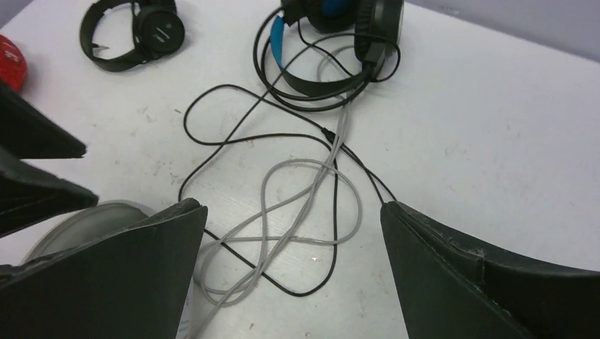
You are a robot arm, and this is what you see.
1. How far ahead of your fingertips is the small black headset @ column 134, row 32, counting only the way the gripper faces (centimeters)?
36.4 centimeters
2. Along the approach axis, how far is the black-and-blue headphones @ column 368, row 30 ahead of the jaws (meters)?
0.309 meters
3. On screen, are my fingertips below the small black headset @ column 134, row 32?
yes
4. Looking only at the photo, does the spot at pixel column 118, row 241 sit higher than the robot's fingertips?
no
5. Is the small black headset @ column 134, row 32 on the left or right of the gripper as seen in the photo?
left
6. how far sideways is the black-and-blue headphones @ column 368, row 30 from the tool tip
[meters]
0.095 meters right
